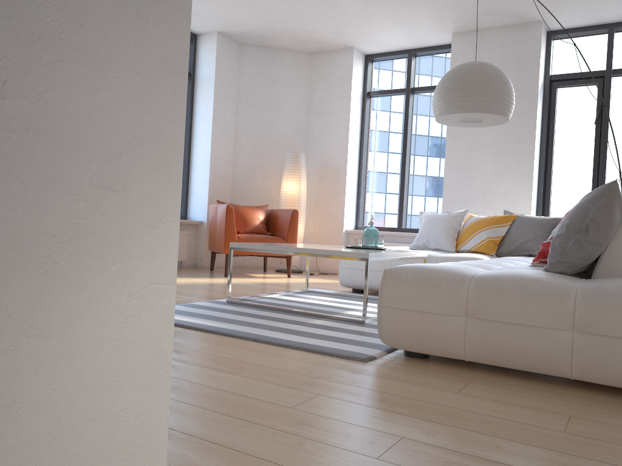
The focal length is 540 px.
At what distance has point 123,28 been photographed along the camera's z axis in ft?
2.30

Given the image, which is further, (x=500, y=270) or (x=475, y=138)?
(x=475, y=138)

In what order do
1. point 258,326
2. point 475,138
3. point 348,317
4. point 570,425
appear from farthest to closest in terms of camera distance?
point 475,138, point 348,317, point 258,326, point 570,425

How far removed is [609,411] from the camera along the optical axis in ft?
6.10

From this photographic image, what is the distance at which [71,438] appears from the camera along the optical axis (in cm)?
67

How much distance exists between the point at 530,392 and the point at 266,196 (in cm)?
557

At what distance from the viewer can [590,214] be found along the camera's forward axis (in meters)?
2.35

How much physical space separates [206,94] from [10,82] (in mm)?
6549

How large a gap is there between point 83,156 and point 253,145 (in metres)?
6.69

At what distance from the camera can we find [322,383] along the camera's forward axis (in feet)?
6.57

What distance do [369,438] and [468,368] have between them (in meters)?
1.01

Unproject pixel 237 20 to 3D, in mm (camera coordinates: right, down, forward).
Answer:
(-867, -2523, 6383)

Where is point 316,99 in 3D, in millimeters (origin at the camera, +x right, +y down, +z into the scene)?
(71, -1829, 7358)

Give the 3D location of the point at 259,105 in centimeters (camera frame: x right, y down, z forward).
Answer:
(-69, -172, 725)

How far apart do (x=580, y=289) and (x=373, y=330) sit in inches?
49.2

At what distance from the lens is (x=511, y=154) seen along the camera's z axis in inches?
237

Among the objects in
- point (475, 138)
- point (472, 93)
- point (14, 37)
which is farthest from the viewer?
point (475, 138)

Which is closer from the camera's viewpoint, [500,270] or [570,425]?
[570,425]

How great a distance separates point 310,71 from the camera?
7.41 m

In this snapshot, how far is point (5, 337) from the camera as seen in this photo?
0.59 meters

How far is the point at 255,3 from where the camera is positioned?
5.87 metres

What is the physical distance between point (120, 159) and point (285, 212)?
18.4ft

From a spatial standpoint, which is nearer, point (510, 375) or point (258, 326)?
point (510, 375)
